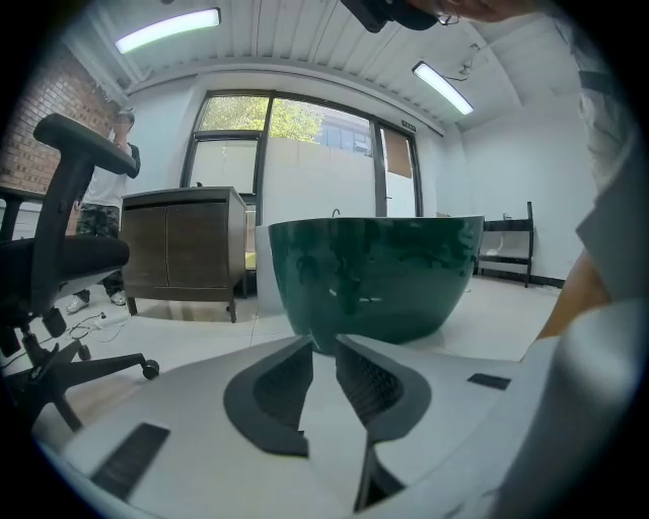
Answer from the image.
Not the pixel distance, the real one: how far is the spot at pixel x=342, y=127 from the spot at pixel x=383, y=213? About 272.4 cm.
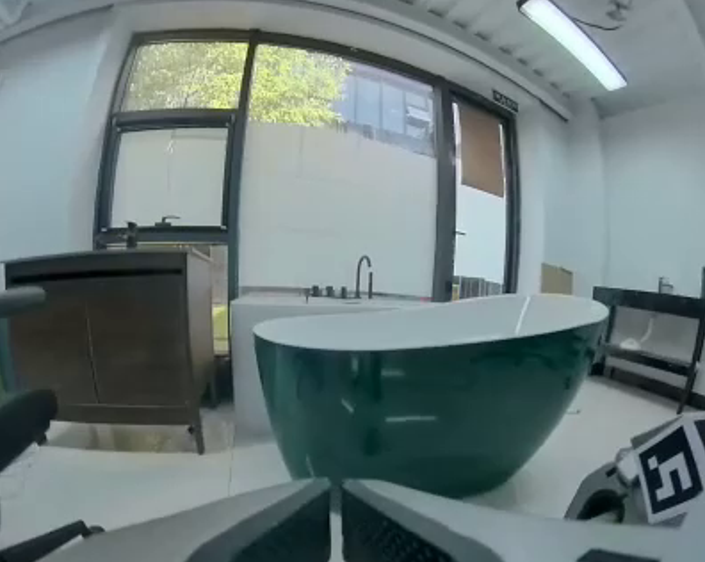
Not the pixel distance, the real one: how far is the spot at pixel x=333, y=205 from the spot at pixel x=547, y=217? About 374.0 cm.
